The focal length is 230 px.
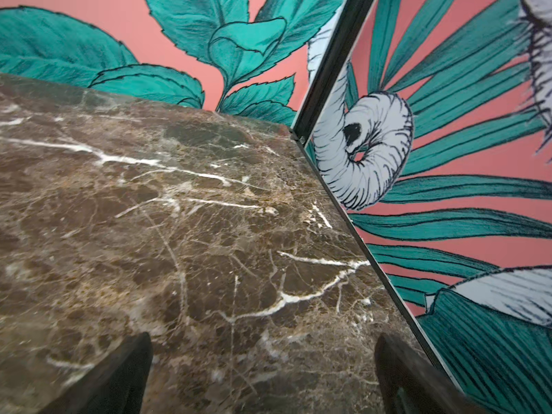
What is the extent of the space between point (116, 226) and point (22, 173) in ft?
0.322

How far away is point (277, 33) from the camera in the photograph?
0.392 metres

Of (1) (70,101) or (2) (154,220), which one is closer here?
(2) (154,220)

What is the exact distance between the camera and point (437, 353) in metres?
0.285

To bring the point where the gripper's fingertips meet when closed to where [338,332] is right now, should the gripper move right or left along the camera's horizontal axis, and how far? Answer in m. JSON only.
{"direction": "right", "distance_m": 0.061}

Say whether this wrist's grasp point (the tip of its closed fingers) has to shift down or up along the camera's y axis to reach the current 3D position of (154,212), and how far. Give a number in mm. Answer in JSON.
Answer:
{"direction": "up", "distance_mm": 48}

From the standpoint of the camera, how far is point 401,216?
0.330 m

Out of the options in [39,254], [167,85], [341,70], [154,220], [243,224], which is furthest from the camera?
[341,70]

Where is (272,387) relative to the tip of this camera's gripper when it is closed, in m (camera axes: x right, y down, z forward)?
(0.004, 0.065, 0.066)

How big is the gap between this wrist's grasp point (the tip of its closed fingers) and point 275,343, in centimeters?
9.9

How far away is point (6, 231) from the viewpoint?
16.0 cm

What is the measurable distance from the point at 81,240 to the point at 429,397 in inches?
8.97

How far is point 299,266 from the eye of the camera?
0.785ft

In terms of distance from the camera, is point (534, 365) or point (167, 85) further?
point (167, 85)

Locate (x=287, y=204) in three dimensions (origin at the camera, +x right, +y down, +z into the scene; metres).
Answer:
(0.014, -0.002, 0.300)

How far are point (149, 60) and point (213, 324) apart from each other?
378mm

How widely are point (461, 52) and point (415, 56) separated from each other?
0.056 meters

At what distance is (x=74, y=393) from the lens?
0.057 m

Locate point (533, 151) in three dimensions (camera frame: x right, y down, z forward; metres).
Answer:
(0.229, -0.046, 0.225)

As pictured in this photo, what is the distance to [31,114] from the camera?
0.244 meters

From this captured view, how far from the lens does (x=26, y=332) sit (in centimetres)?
12.8

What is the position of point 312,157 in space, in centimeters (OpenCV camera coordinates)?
(7.7, -9.9, 50.9)

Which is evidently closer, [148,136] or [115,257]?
[115,257]

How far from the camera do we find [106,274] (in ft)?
0.544

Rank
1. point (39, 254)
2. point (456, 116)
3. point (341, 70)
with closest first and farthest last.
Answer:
point (39, 254), point (456, 116), point (341, 70)

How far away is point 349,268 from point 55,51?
0.473 metres

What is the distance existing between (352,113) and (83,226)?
0.408 metres
